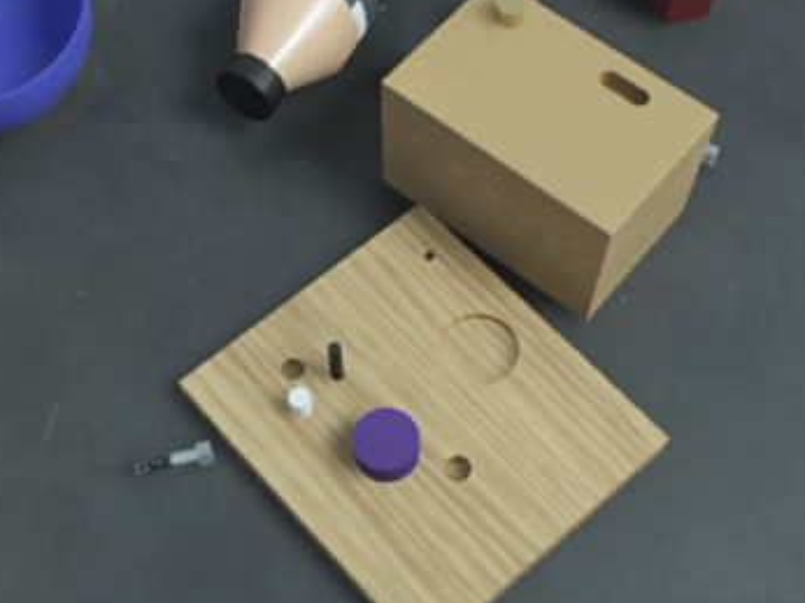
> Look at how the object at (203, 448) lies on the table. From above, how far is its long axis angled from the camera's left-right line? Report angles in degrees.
14 degrees.
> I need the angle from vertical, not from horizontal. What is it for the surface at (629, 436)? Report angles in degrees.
90 degrees.
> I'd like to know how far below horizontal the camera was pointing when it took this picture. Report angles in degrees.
60 degrees.
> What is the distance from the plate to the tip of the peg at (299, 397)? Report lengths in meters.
0.011 meters.
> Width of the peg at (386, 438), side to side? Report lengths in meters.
0.028 meters.
